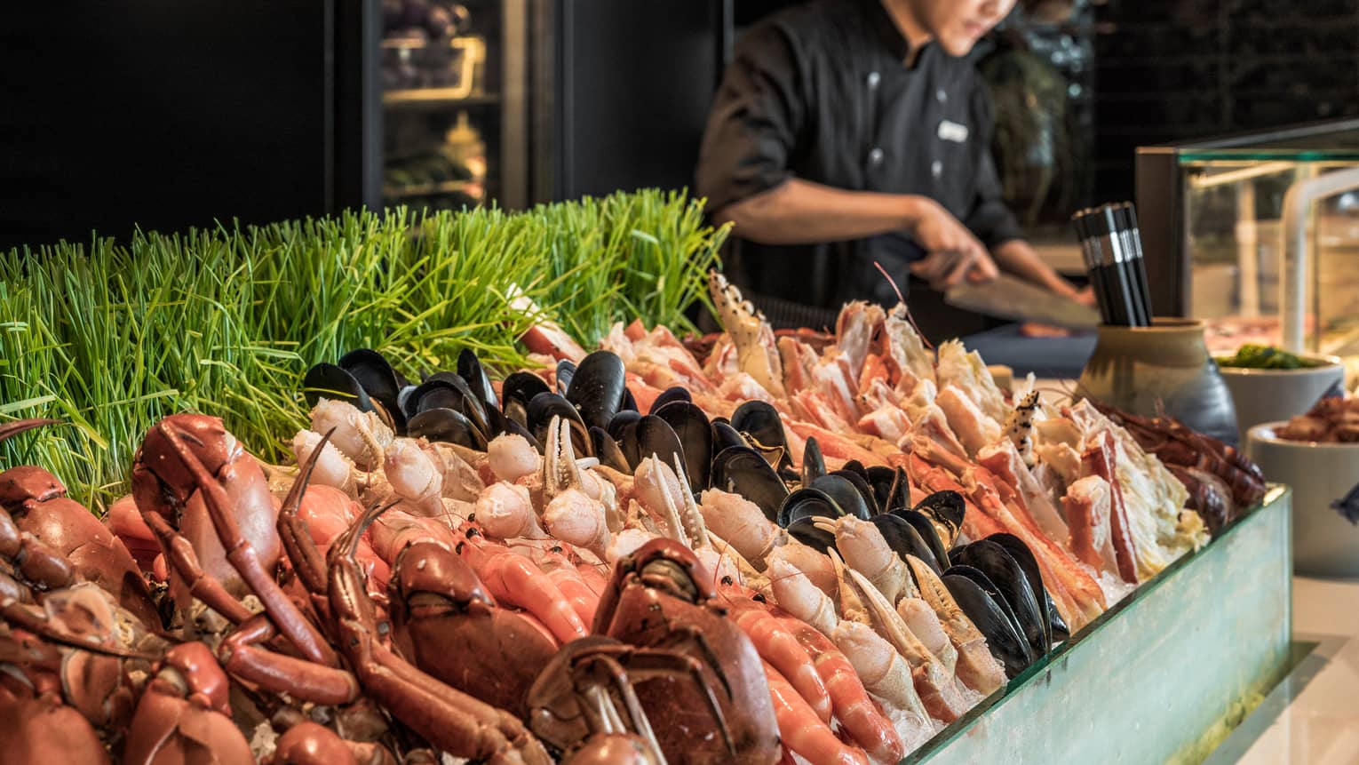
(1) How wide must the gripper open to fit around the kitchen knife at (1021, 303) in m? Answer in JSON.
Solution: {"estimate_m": 0.05}
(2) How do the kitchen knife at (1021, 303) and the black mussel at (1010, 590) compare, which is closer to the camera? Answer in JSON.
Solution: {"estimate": "black mussel"}
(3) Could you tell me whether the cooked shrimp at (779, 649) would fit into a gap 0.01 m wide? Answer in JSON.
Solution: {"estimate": false}
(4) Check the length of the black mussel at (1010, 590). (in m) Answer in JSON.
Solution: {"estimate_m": 0.08}
